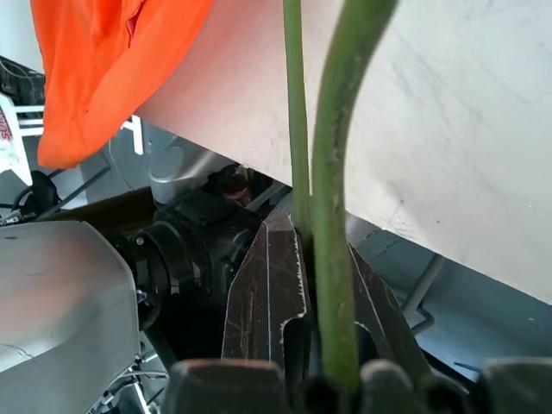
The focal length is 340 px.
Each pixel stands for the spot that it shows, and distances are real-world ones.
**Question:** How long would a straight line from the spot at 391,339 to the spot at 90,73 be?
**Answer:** 299mm

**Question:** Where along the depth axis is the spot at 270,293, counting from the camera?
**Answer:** 64mm

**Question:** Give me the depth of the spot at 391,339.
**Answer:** 60mm

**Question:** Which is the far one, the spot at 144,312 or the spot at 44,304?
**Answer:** the spot at 144,312

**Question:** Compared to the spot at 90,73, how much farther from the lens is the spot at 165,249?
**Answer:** 85mm

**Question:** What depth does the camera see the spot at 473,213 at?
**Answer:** 123mm

